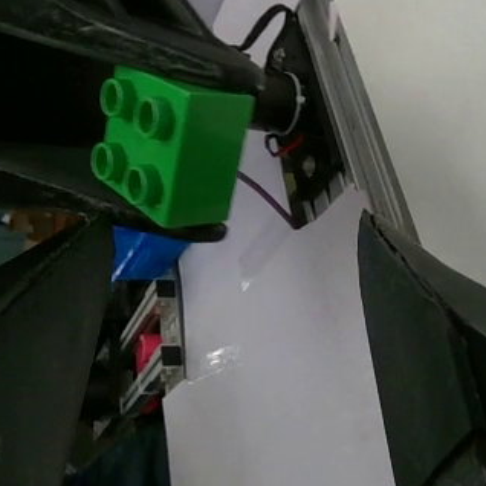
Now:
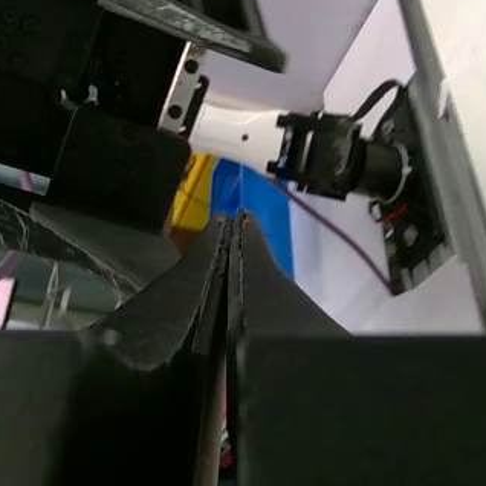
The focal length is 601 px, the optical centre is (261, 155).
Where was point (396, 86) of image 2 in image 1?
[283, 11]
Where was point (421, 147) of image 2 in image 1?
[313, 74]
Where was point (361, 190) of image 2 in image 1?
[256, 124]
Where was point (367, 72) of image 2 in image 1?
out of view
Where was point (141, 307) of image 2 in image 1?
on the gripper
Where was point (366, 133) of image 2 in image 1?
[258, 64]
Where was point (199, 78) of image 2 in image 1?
moved
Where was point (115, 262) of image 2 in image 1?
moved
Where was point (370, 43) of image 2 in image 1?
out of view
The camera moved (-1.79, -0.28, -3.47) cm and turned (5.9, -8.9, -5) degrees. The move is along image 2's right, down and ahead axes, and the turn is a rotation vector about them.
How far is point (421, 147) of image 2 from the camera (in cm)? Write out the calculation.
In image 1: (313, 74)
Lens distortion: small
With the camera's turn undone = (313, 74) rotated by (-5.9, 8.9, 5) degrees = (413, 144)
Parallax in x = 413 - 421 = -8 px, too small to triangulate
Depth by eye: about 62.2 cm
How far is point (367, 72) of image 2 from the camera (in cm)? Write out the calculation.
In image 1: out of view, so can't triangulate
Depth by eye: about 81.5 cm
